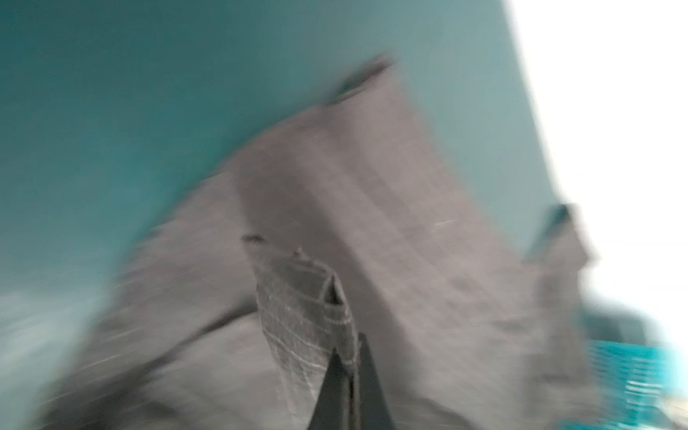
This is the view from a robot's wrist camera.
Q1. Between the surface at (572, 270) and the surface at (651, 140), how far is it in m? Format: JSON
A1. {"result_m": 0.247}

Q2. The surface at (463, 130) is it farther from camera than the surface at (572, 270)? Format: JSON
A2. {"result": false}

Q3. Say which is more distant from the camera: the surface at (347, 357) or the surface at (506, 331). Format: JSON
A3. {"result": "surface at (506, 331)"}

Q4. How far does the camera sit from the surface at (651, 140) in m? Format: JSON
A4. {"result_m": 0.324}

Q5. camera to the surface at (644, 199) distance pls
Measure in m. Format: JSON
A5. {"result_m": 0.372}

